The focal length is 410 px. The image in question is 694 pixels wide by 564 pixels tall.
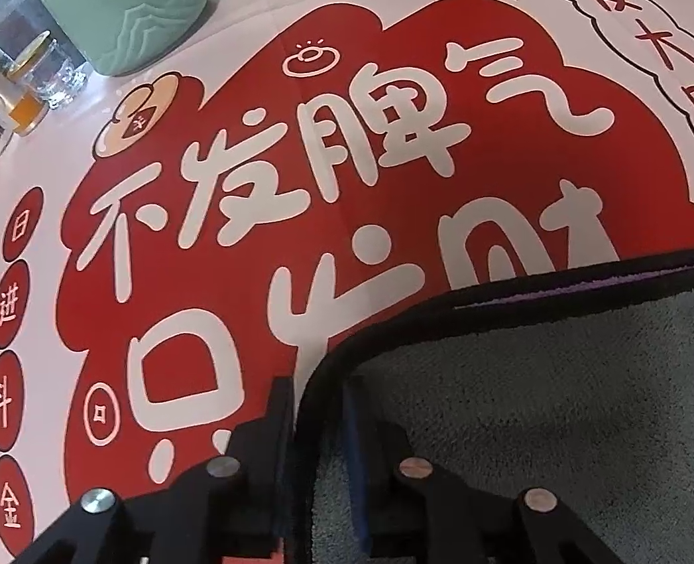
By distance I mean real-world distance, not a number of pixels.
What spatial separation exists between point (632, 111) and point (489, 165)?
0.284ft

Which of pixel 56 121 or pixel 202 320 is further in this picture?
pixel 56 121

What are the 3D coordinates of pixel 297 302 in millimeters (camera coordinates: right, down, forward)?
(-19, 8, 154)

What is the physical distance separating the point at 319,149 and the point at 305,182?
19mm

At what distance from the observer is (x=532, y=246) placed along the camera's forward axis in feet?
0.456

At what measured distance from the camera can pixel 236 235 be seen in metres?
0.173

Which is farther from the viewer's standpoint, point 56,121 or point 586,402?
point 56,121

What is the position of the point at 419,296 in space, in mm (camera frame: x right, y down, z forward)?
(26, 5, 143)

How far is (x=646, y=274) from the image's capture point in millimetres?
118

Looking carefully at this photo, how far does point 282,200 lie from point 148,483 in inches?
5.30

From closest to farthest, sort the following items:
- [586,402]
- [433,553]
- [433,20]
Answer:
[433,553] < [586,402] < [433,20]

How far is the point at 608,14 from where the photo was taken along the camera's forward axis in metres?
0.172

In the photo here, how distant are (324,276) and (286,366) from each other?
37 millimetres

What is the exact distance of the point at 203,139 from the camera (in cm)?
20.4

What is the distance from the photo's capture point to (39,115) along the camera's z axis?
0.291 m

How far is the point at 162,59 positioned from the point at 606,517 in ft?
1.206

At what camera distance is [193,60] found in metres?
0.242

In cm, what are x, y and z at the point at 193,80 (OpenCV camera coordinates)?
(-9.8, -13.3, 23.1)

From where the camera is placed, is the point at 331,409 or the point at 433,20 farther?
the point at 433,20

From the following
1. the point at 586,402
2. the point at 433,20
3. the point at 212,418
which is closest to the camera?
the point at 586,402

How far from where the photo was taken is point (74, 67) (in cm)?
28.2

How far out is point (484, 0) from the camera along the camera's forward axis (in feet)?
0.646
